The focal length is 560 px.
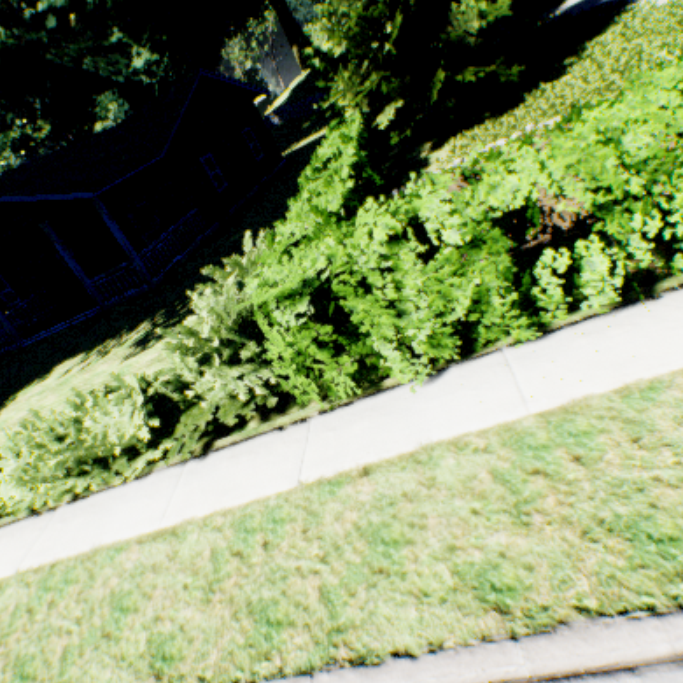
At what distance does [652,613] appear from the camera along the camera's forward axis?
10.5ft

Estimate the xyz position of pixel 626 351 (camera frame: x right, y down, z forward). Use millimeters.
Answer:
(2406, 88, 5114)

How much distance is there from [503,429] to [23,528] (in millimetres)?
6649

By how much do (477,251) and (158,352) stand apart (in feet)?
27.6

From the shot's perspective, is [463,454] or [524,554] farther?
[463,454]

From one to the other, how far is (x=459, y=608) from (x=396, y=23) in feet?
43.7

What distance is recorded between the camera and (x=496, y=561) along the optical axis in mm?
3868

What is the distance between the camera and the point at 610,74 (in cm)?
1345

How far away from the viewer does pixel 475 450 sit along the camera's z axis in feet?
15.9

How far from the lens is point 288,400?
7351mm

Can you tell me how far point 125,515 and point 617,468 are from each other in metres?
5.25

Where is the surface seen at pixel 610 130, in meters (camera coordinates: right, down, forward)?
(2.33, -1.85, 5.23)

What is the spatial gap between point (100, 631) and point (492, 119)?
48.0 feet

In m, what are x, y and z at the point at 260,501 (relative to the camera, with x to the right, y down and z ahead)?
(-0.84, 1.61, 5.56)

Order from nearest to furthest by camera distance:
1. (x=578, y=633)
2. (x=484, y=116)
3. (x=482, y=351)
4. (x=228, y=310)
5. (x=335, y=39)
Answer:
1. (x=578, y=633)
2. (x=482, y=351)
3. (x=228, y=310)
4. (x=335, y=39)
5. (x=484, y=116)

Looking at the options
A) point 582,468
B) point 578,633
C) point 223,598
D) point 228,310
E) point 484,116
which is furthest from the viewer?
point 484,116

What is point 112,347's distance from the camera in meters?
14.3

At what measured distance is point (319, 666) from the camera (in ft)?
12.3

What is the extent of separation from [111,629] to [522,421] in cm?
411

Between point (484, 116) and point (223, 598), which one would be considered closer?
point (223, 598)

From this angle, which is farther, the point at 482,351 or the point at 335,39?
the point at 335,39

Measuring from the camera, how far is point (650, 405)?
176 inches

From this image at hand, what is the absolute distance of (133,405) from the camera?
7.57 meters
